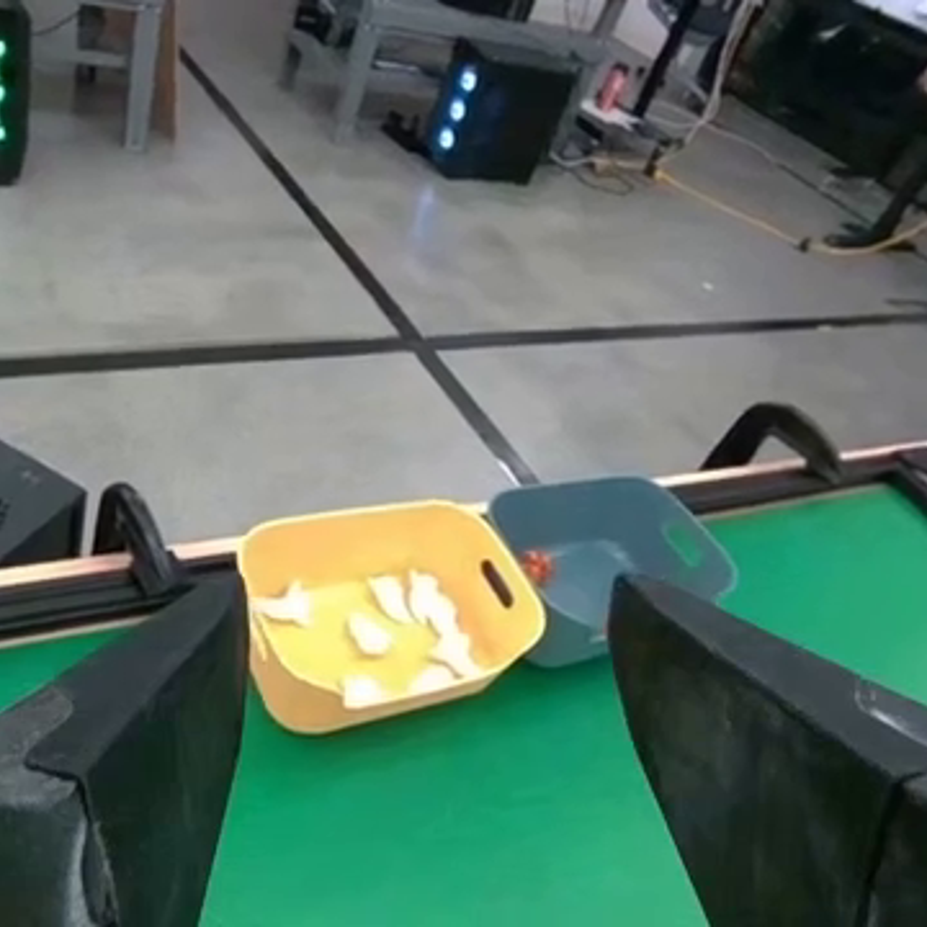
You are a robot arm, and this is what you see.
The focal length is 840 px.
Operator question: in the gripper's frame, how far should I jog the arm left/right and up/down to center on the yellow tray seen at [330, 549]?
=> left: 2.4 centimetres / down: 14.7 centimetres
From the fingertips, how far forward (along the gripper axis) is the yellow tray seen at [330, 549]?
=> 32.9 centimetres
